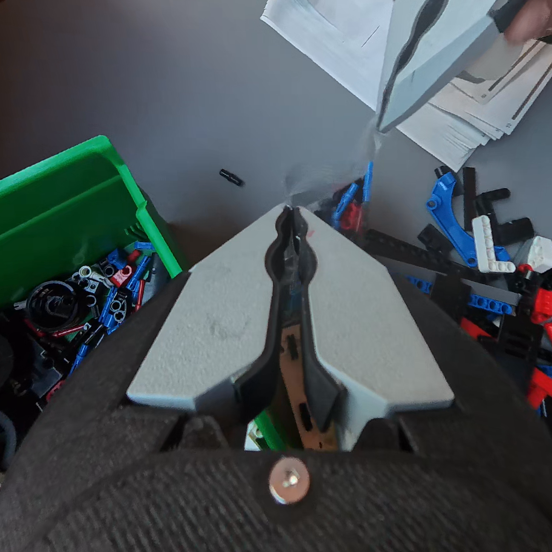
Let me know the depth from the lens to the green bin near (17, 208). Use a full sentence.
The camera is separated from the green bin near (17, 208) by 0.149 m.

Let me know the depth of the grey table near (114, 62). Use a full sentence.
The camera is separated from the grey table near (114, 62) by 0.243 m.

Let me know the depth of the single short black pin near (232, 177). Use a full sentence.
The camera is separated from the single short black pin near (232, 177) by 0.236 m.

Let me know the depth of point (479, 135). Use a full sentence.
The camera is separated from point (479, 135) by 0.234 m.

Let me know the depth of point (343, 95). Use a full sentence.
The camera is separated from point (343, 95) by 0.243 m.

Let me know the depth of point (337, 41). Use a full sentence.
The camera is separated from point (337, 41) by 0.242 m.

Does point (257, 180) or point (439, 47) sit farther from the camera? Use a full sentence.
From the camera's viewpoint, the farther of point (257, 180) and point (439, 47) is point (257, 180).

